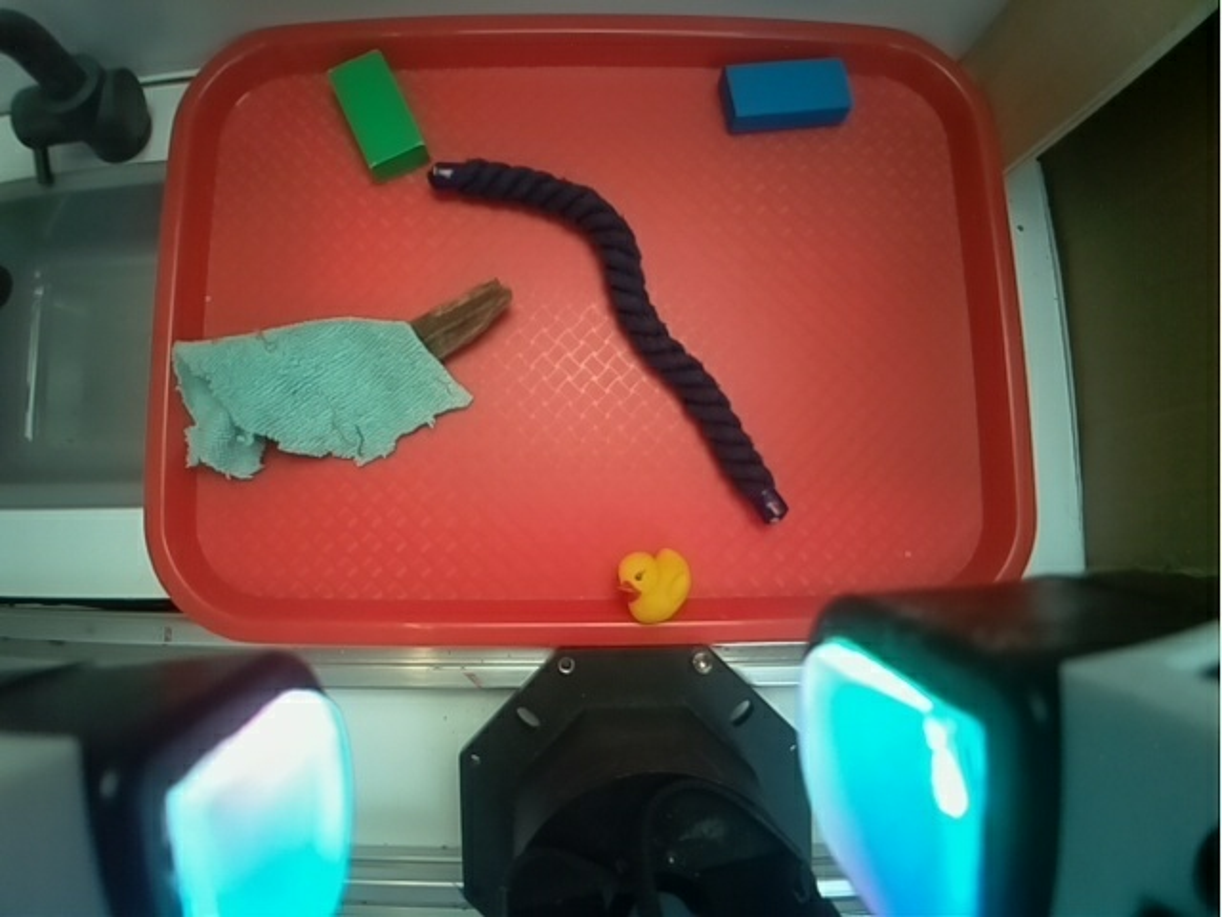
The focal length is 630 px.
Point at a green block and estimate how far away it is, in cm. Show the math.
Location: (377, 113)
Edge pixels: (351, 129), (408, 102)
Span in pixels = √((408 − 351)² + (129 − 102)²) = 63 px
True span ≈ 3.2 cm
Distance = focal length × true span / span in pixels = 630 × 3.2 / 63 = 32.0 cm
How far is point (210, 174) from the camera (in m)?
0.311
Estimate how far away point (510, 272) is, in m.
0.312
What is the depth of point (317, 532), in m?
0.299
